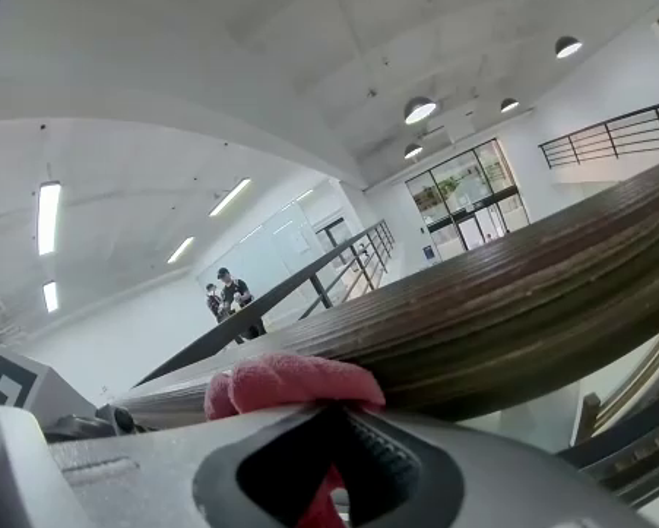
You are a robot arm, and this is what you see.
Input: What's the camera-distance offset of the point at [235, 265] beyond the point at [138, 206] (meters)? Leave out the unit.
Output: 2.19
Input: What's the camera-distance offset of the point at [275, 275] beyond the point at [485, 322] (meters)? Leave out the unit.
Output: 5.30
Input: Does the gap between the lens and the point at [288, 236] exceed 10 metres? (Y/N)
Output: N.
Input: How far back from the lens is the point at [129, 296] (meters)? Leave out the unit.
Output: 4.48
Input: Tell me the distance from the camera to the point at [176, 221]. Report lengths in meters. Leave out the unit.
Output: 4.99
